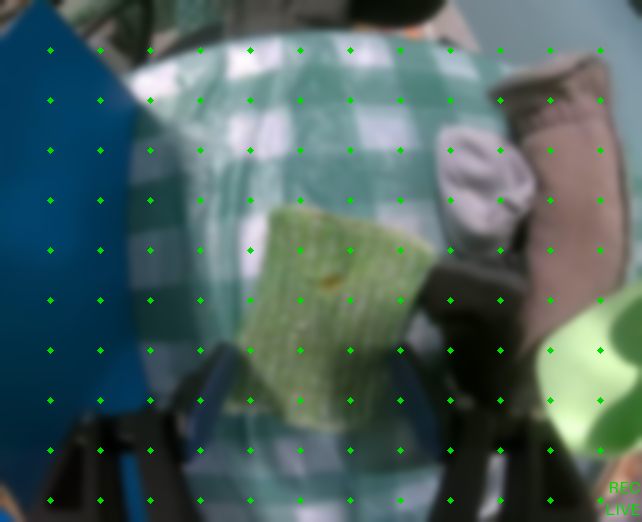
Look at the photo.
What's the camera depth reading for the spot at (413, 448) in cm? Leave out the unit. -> 13
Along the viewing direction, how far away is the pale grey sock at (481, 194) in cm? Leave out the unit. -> 10
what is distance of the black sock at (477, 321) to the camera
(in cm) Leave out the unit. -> 10
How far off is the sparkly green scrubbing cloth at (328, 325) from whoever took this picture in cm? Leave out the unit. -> 12
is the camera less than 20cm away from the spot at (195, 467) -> Yes
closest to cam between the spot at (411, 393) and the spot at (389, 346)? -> spot at (411, 393)
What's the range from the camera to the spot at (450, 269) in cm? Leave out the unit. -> 11
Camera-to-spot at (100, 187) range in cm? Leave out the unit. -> 10
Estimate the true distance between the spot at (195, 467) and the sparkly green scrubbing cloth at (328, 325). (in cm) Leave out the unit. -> 13
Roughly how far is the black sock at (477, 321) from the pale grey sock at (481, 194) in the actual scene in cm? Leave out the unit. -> 5
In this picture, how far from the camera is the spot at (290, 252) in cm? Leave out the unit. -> 12
